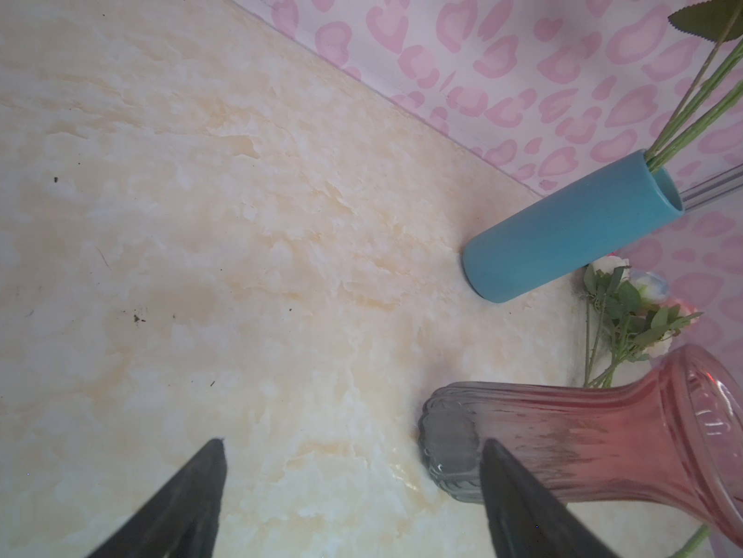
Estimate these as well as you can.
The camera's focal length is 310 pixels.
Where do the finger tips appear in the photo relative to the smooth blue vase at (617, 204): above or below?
Below

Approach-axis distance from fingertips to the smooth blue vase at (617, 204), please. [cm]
Approximately 23.7 cm

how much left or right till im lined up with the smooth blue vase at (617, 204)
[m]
Right: 0.264 m

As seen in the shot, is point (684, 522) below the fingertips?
Yes

